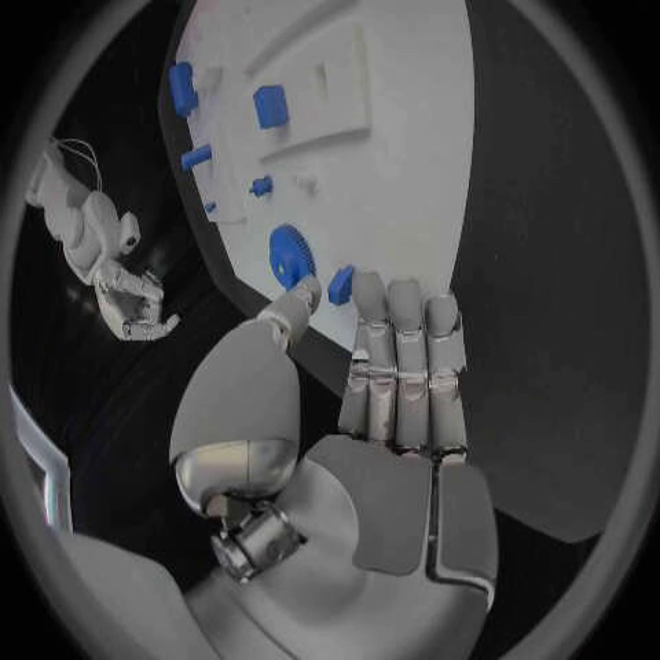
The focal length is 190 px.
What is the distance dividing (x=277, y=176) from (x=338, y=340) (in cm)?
14.9

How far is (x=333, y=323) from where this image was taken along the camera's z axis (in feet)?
0.67

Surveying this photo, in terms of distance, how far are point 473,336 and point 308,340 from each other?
228 millimetres

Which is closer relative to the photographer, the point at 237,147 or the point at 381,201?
the point at 381,201

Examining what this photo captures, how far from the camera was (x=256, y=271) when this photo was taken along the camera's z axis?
27.2cm

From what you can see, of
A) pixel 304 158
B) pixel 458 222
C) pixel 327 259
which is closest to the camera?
pixel 458 222

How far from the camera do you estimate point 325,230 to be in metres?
0.14

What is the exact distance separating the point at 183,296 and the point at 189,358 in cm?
51.7

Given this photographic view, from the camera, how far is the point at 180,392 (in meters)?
0.71

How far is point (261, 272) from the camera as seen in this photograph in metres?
0.26

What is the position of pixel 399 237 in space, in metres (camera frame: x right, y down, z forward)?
(0.041, -0.047, 0.108)

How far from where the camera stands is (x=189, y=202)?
376mm

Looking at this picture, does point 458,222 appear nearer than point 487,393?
Yes

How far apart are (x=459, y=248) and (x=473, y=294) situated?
2.6cm

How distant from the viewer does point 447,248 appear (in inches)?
3.64

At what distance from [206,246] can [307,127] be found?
1.661ft

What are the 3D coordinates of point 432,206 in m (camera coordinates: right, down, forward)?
(0.053, -0.054, 0.086)

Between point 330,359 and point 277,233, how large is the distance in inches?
6.45

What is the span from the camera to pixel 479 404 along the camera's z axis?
136 millimetres

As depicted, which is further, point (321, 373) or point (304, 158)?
point (321, 373)

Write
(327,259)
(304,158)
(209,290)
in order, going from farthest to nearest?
(209,290), (327,259), (304,158)

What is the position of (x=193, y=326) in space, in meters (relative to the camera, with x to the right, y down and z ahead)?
(-0.898, -0.020, 0.996)

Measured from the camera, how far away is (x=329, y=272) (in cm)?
16.4
